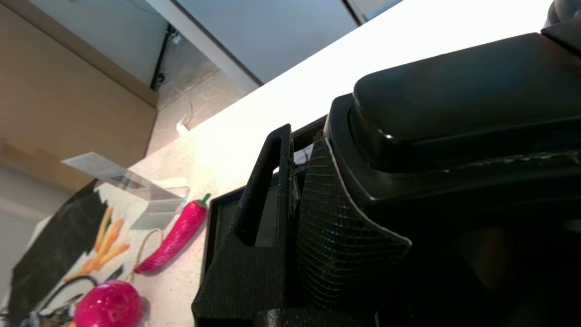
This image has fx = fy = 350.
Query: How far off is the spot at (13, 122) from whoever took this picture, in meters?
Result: 2.06
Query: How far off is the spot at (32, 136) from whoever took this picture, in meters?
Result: 2.12
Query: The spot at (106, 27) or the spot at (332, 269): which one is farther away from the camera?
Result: spot at (106, 27)
